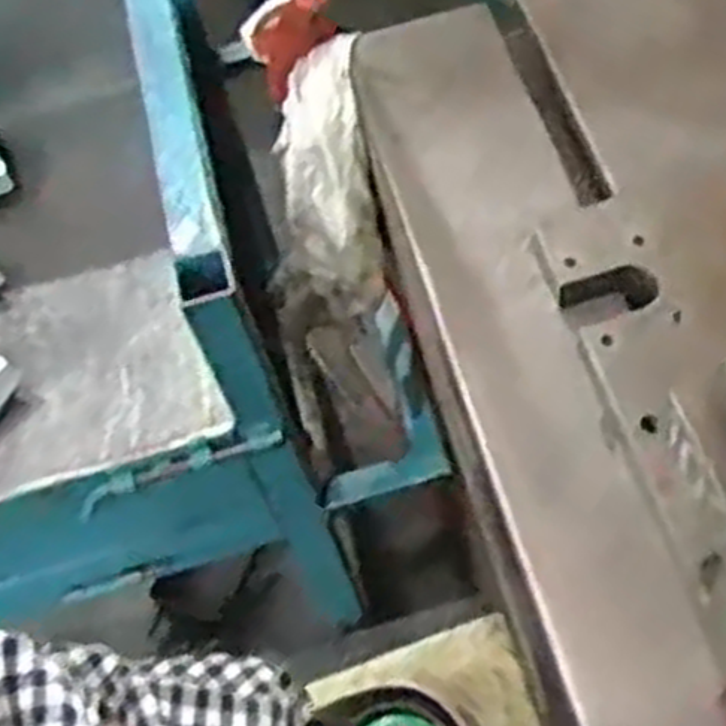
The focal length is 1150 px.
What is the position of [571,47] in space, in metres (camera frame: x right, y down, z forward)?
(0.153, -0.232, 0.820)

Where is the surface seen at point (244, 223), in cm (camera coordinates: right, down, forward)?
(-17.4, -20.6, 169.1)

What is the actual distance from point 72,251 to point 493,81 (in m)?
0.698

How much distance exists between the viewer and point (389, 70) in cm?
81.6

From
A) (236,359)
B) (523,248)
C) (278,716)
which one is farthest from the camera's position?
(236,359)

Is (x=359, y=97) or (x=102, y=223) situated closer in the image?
(x=359, y=97)

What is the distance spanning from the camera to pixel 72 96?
144.4 centimetres

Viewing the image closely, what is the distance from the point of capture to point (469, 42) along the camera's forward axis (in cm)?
81.9

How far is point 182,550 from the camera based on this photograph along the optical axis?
3.709ft

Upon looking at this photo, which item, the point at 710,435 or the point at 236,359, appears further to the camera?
the point at 236,359

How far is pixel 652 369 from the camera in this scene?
65.5 cm

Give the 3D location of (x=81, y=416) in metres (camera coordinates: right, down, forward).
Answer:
(-0.289, 0.051, 1.224)

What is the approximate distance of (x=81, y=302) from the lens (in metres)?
1.253

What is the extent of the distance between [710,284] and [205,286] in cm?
33.4

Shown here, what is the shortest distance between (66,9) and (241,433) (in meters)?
0.650

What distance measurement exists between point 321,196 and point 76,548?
1.284 ft

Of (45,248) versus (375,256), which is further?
(45,248)

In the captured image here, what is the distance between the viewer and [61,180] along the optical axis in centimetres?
133.3

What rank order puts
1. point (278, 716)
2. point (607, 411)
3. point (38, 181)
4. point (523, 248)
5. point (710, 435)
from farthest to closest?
point (38, 181)
point (523, 248)
point (607, 411)
point (710, 435)
point (278, 716)

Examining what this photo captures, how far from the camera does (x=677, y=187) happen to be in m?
0.708

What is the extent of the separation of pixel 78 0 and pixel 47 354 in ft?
1.395

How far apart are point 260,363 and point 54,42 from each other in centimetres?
69.0

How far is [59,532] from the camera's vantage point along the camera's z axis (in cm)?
100.9
